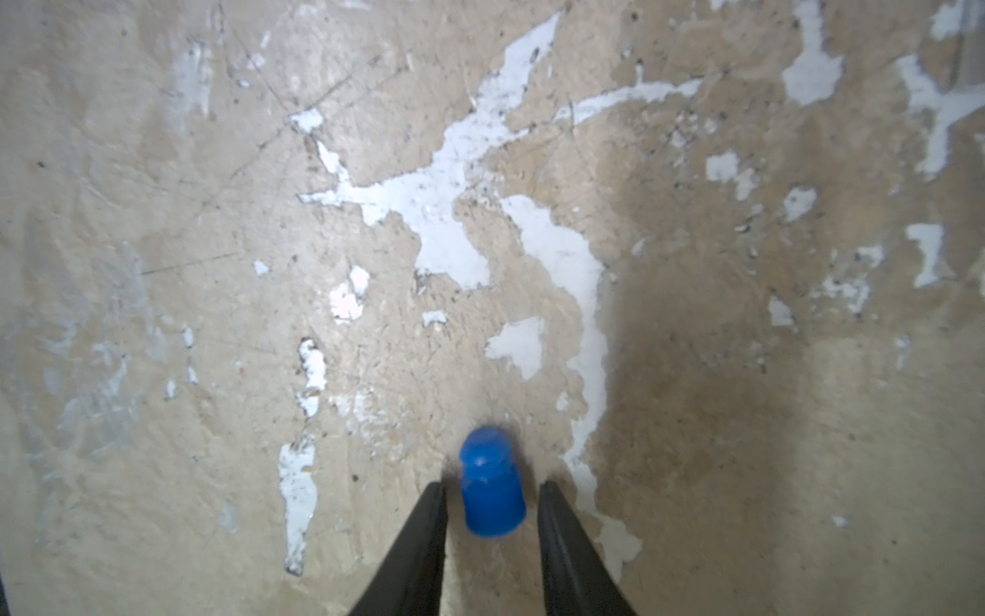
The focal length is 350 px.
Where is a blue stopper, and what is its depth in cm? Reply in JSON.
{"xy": [491, 491], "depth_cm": 8.6}
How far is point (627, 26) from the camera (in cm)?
7.9
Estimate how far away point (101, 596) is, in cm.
10.5
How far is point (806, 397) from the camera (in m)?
0.10
